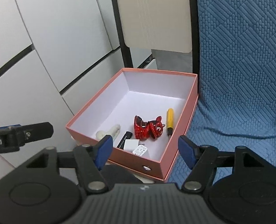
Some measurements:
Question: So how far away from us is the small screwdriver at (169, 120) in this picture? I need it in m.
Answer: I'd say 0.508 m.

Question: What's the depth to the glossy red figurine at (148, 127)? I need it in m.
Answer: It's 0.463 m away.

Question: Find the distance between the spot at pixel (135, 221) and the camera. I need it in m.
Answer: Looks like 0.042 m.

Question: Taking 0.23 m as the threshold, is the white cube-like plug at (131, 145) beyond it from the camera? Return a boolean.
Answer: True

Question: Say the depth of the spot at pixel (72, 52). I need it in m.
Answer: It's roughly 0.610 m from the lens.

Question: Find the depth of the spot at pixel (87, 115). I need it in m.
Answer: It's 0.518 m away.

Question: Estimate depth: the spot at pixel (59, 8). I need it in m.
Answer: Approximately 0.480 m.

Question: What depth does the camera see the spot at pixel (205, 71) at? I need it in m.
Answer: That's 0.499 m.

